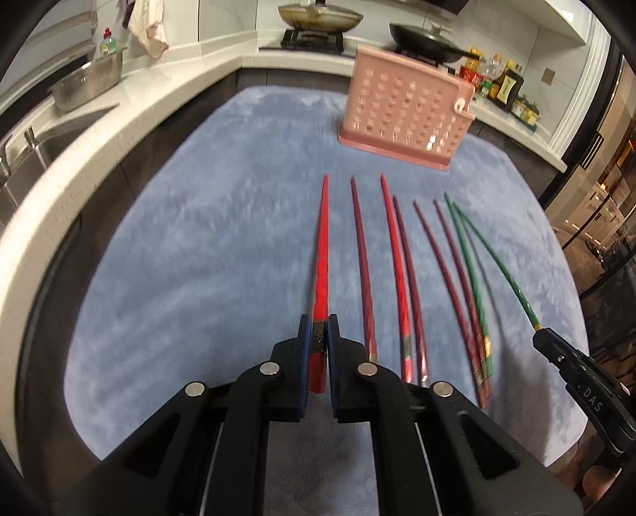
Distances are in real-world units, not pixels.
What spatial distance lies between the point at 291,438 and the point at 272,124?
1.293 ft

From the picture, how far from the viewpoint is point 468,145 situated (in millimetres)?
426

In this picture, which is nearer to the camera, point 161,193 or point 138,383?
point 138,383

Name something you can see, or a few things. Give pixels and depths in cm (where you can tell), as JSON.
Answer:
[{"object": "stove", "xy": [313, 41]}, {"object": "green chopstick", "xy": [509, 277], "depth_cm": 23.2}, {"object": "pink perforated utensil basket", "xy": [405, 106], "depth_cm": 26.1}, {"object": "blue-grey mat", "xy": [198, 237], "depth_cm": 21.1}, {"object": "bright red chopstick", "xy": [321, 258]}]

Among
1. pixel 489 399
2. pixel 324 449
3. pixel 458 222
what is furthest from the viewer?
pixel 458 222

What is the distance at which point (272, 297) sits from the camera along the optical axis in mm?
190

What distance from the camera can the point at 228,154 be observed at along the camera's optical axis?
284 mm

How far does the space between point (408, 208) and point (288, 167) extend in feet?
0.49

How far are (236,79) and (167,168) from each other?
497 millimetres

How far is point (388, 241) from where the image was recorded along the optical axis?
23.7 centimetres

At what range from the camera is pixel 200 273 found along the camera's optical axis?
0.630 feet

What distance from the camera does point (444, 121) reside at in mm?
268

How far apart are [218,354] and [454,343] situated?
197 millimetres

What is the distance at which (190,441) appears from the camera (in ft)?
0.13

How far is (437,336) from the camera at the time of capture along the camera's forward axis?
187 millimetres

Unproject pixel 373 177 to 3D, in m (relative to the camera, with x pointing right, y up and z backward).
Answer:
(0.069, 0.102, -0.291)

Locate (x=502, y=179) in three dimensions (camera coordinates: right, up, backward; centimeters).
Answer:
(37.6, 16.1, -37.7)

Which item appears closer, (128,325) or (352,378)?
(352,378)
